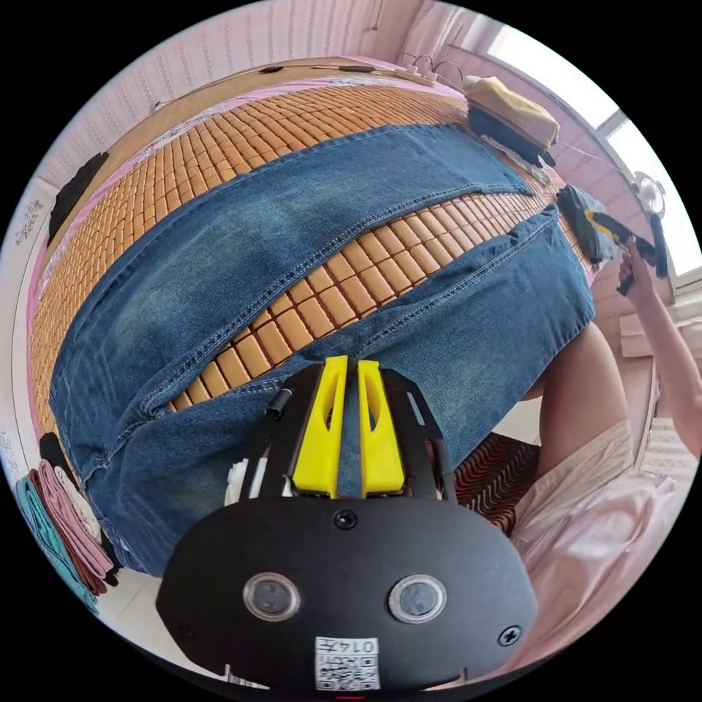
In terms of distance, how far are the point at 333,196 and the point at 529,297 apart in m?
0.27

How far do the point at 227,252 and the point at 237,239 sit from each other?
17mm

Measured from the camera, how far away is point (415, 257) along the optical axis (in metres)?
0.19

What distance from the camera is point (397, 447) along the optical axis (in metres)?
0.07

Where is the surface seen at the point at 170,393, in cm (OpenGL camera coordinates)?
(-16.8, -3.3, -14.2)

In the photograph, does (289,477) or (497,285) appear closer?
(289,477)

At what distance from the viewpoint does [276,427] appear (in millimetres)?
77

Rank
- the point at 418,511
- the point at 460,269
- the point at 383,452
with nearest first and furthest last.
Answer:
the point at 418,511 → the point at 383,452 → the point at 460,269

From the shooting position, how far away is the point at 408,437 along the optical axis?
0.246 ft

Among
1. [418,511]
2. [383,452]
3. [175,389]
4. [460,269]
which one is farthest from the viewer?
[460,269]

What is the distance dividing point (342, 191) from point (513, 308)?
0.785 feet

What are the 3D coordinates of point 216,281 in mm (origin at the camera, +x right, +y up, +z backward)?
(-124, 70, -155)

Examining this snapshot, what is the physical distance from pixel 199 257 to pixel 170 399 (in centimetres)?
14.1

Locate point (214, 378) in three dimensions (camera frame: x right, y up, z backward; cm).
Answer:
(-12.4, -1.8, -15.9)

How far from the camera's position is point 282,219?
6.70 inches

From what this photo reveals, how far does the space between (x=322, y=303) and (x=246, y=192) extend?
0.557ft

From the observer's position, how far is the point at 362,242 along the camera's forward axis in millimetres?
190

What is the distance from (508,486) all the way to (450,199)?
1.462ft

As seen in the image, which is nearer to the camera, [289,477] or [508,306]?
[289,477]

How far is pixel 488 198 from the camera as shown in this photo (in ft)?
0.73

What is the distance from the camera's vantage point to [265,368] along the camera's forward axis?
166mm

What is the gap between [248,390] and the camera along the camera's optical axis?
5.87 inches

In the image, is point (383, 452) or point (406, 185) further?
point (406, 185)
